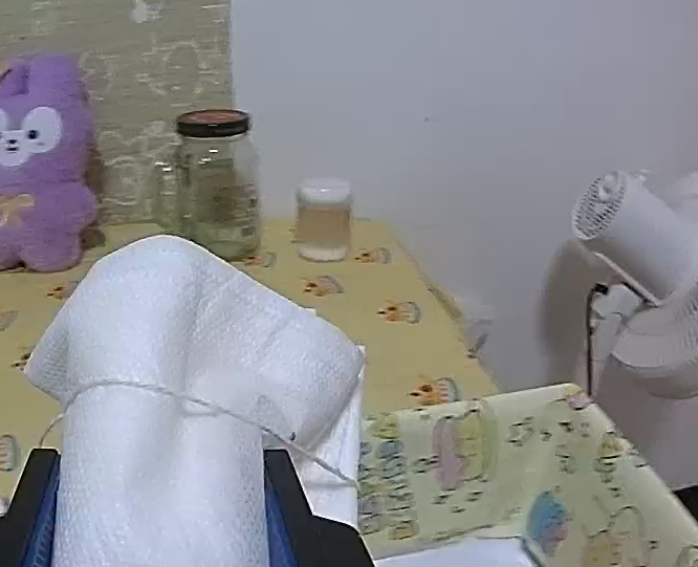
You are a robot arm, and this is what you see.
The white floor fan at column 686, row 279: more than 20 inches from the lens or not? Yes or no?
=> Yes
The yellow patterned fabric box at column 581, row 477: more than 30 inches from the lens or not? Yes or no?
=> No
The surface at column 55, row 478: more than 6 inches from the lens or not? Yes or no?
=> No
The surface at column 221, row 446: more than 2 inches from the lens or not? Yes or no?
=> Yes
